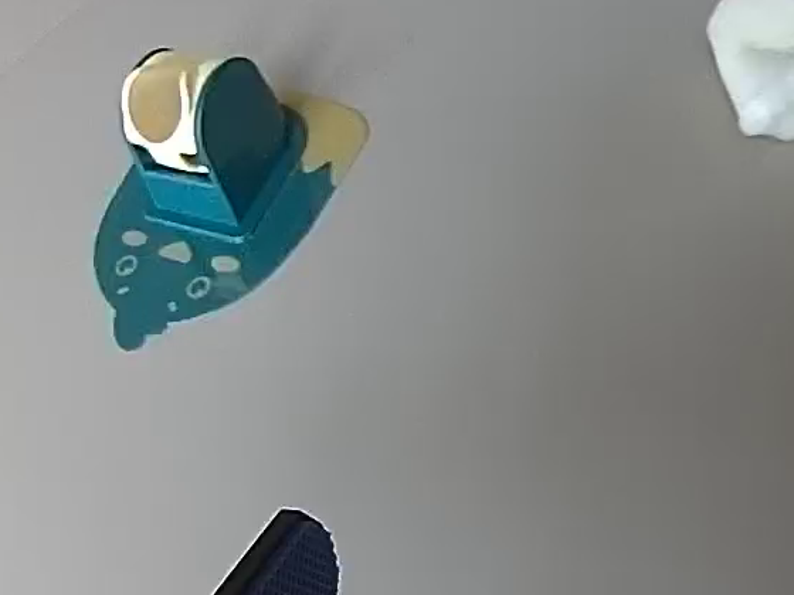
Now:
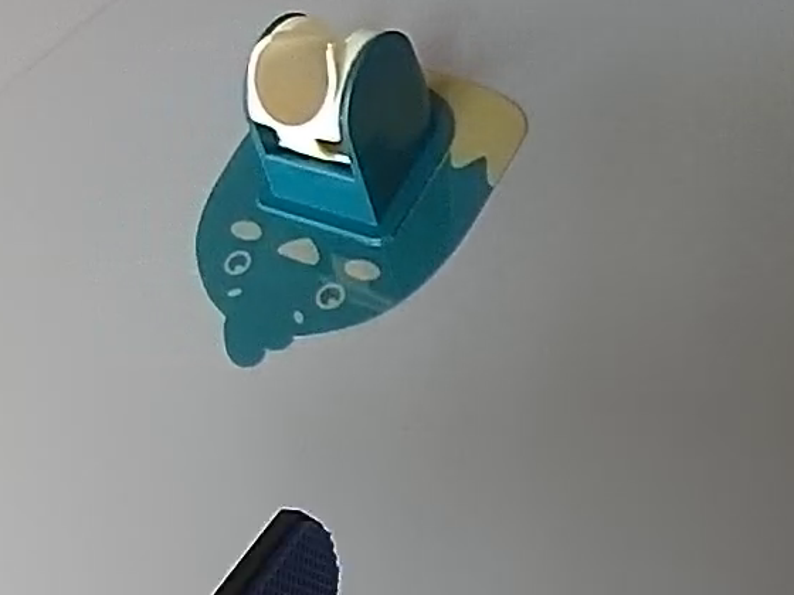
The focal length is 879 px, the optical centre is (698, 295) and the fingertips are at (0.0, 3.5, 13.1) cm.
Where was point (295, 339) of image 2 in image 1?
[169, 324]
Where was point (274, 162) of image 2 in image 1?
[153, 178]
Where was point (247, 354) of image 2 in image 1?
[132, 340]
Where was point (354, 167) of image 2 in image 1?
[212, 176]
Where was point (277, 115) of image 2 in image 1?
[146, 135]
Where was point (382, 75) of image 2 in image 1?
[230, 96]
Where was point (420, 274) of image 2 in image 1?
[268, 266]
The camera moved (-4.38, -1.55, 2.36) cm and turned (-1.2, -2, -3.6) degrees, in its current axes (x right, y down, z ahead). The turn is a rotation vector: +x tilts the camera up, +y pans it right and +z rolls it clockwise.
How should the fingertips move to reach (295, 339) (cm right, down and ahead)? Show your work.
In image 1: (169, 324)
Lens distortion: too large to triangulate
Depth by eye ≈ 19.6 cm
Right of the camera ≈ -9.7 cm
Down from the camera ≈ 1.0 cm
Offset = (right, down, depth) − fingertips = (-9.7, 1.0, 19.6) − (0.0, 3.5, 13.1) = (-9.7, -2.5, 6.5) cm
Would closing now pinch that exact spot? no
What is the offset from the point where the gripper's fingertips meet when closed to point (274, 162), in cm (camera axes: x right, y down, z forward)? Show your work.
In image 1: (153, 178)
Lens distortion: too large to triangulate
Depth by eye ≈ 20.4 cm
Right of the camera ≈ -10.8 cm
Down from the camera ≈ -3.4 cm
Offset = (right, down, depth) − fingertips = (-10.8, -3.4, 20.4) − (0.0, 3.5, 13.1) = (-10.8, -6.9, 7.3) cm
Would closing now pinch that exact spot? no
